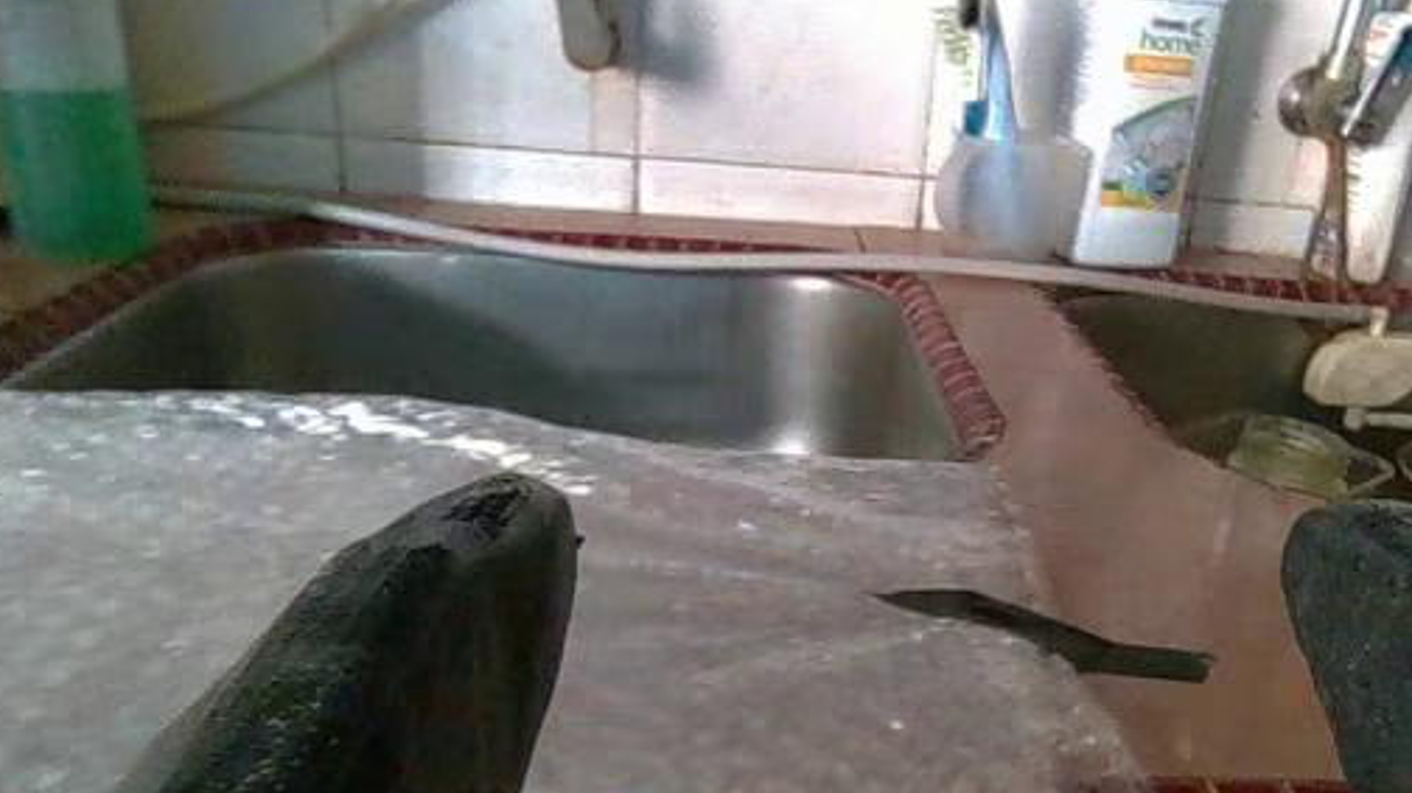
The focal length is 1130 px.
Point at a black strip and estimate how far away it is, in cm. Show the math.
Pixel: (1043, 631)
Edge pixels: (882, 594), (1207, 679)
Size in the image = √((1207 − 882)² + (679 − 594)²) = 336 px
Physical size ≈ 9.2 cm
Distance = focal length × physical size ÷ size in the image = 1130 × 9.2 ÷ 336 = 30.9 cm
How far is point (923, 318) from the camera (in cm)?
60.2
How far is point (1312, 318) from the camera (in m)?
0.719
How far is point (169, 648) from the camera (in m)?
0.256
